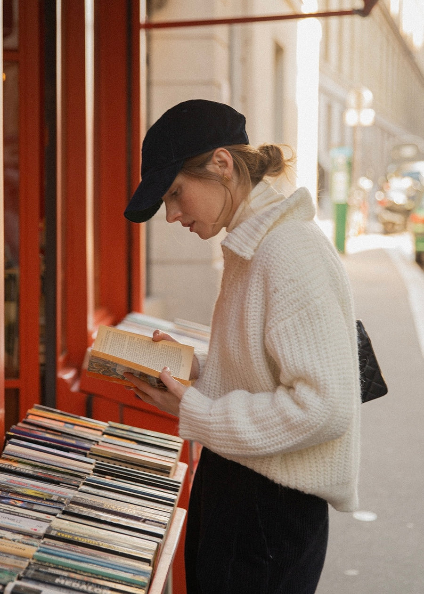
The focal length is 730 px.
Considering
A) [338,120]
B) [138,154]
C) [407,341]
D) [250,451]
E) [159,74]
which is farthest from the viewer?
[338,120]

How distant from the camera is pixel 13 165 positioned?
2912 millimetres

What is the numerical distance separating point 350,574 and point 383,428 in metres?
2.13

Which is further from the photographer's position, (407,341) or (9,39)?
(407,341)

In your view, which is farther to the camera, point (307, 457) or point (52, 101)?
point (52, 101)

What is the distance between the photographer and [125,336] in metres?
2.02

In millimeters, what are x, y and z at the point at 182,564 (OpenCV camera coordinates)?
(-106, 965, 2623)

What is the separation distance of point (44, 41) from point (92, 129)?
1129 mm

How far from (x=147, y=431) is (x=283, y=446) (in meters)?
1.13

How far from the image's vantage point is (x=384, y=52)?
42000 mm

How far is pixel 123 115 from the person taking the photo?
13.4ft

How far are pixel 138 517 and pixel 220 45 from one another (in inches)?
239

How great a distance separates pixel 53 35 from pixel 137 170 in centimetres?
125

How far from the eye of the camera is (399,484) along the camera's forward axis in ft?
14.4

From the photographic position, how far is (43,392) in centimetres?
311

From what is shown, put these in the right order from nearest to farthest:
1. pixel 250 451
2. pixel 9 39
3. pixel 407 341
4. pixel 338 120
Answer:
pixel 250 451 → pixel 9 39 → pixel 407 341 → pixel 338 120

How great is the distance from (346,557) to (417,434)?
1.91 metres

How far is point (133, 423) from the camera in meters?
3.10

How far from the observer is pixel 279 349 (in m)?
1.49

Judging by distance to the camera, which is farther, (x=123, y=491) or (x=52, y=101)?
(x=52, y=101)

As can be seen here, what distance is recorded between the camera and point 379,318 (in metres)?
9.43

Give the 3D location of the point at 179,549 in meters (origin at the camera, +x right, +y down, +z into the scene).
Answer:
(-0.12, 0.92, 2.66)

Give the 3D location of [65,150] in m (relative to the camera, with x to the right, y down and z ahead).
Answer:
(-0.69, -0.69, 3.42)
